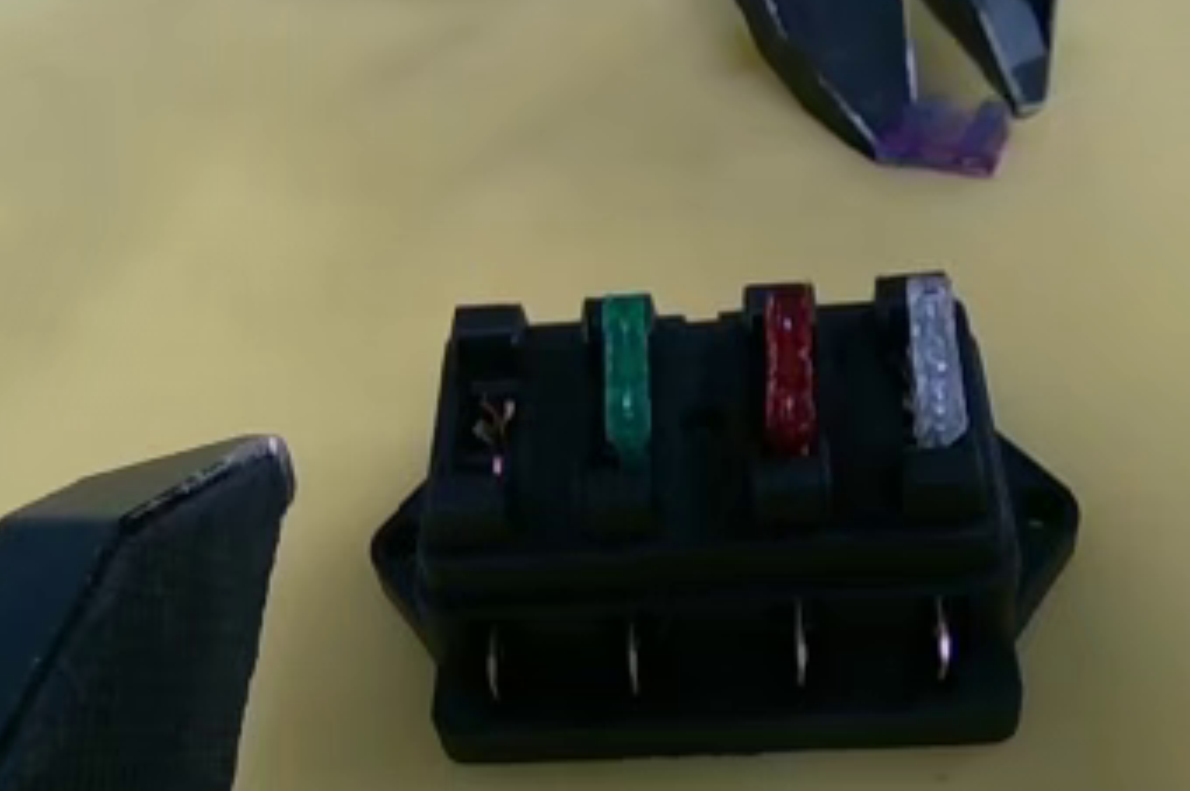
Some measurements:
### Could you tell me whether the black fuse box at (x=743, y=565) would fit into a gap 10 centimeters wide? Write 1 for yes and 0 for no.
1

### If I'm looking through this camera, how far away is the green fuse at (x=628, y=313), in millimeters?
147 millimeters or so.

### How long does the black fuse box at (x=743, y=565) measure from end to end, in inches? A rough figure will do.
About 3 inches, I think.

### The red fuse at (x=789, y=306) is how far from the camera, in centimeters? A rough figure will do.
Around 15 centimeters.

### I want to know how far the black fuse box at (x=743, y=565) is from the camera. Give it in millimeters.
The camera is 138 millimeters from the black fuse box at (x=743, y=565).

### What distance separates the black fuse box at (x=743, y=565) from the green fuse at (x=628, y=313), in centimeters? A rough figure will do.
About 3 centimeters.

